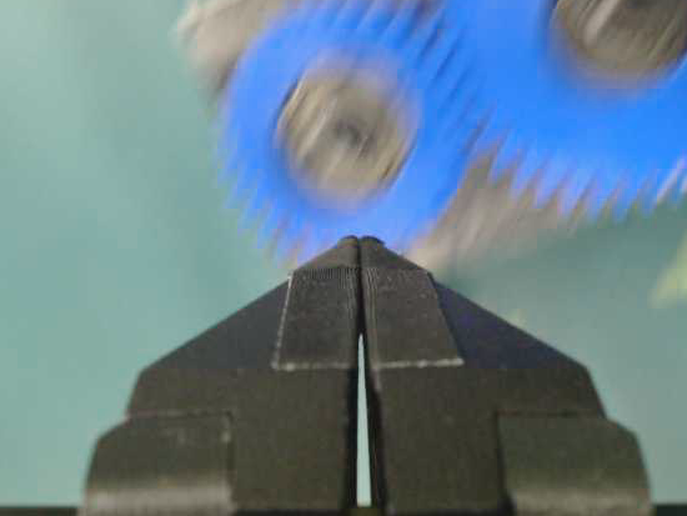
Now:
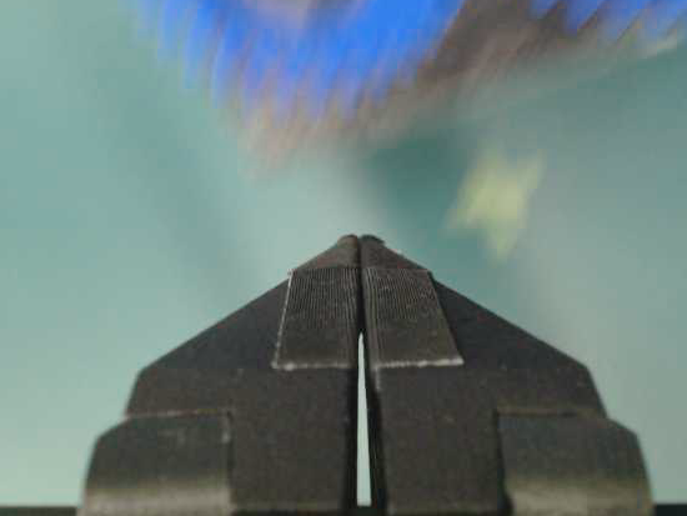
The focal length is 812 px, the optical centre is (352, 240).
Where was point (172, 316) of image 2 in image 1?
hidden
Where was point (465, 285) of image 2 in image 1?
hidden
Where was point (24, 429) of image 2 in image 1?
out of view
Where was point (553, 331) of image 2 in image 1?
hidden
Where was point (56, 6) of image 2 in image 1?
[146, 205]
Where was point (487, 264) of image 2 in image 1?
hidden
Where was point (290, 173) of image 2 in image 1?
hidden
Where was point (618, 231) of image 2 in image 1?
hidden
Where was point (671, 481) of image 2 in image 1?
out of view
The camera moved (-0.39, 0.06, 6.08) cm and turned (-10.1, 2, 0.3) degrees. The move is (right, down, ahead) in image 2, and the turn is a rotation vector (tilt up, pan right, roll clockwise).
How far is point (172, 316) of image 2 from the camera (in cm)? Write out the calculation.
Match in image 1: hidden, so can't triangulate
Estimated depth ≈ 25.4 cm
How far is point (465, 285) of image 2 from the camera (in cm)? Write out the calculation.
Match in image 1: hidden, so can't triangulate
Estimated depth ≈ 23.2 cm
